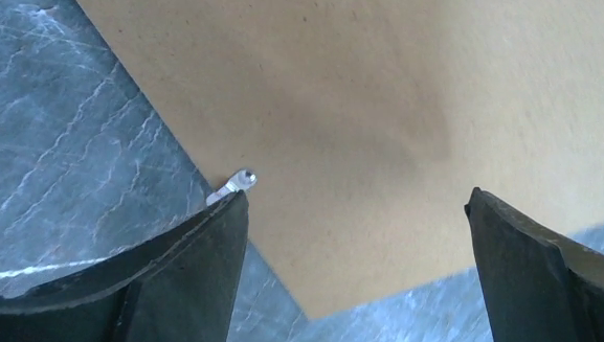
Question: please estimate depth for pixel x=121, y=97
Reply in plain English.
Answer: The depth of pixel x=121, y=97 is 16.4cm.

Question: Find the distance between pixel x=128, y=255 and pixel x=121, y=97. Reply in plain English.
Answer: Pixel x=121, y=97 lies at a distance from pixel x=128, y=255 of about 8.3cm.

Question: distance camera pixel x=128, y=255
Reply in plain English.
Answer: The depth at pixel x=128, y=255 is 9.8cm.

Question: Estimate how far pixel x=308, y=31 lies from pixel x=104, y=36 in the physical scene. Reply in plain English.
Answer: As the crow flies, pixel x=104, y=36 to pixel x=308, y=31 is 6.7cm.

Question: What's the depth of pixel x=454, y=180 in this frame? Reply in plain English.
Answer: Pixel x=454, y=180 appears at a camera distance of 20.0cm.

